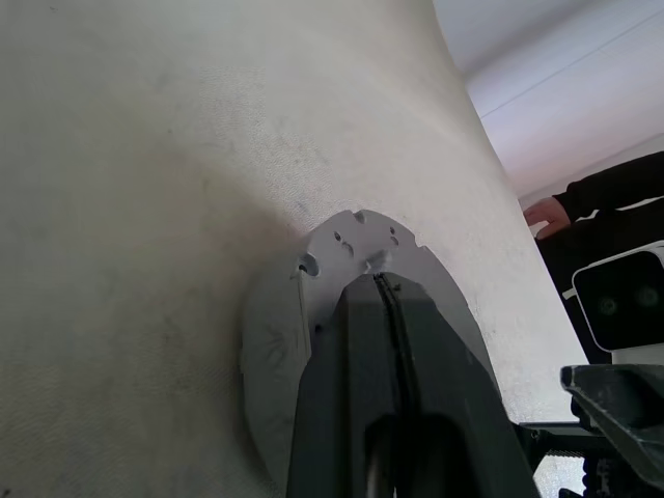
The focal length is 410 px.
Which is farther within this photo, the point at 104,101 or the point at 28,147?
the point at 104,101

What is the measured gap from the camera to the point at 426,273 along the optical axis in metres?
0.138

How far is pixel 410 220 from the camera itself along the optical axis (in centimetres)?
25.4

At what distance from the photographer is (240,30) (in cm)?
19.3

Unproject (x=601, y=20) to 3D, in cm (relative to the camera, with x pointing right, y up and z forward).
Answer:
(54.3, 46.4, 81.7)

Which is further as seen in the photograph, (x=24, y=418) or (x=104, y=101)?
(x=104, y=101)

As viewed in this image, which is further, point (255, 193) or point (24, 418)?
point (255, 193)

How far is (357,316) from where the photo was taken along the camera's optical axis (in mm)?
74

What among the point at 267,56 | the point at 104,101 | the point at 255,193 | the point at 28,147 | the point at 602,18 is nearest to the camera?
the point at 28,147

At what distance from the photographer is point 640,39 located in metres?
0.836

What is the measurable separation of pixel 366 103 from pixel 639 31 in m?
0.884

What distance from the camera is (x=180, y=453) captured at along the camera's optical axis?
93mm

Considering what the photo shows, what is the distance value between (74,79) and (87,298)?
6.5cm

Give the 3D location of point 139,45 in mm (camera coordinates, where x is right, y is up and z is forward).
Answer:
(-66, 71, 140)

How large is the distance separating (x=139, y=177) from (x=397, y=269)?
80 millimetres

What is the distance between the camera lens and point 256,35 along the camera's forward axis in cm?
20.3

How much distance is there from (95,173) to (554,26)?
0.990 metres

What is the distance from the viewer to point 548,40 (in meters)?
0.848

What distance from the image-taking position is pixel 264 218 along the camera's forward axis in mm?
149

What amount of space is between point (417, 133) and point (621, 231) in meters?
0.762

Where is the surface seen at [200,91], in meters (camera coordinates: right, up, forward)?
(-0.049, 0.059, 0.153)

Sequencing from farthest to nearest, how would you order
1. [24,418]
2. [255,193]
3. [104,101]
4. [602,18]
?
[602,18] → [255,193] → [104,101] → [24,418]
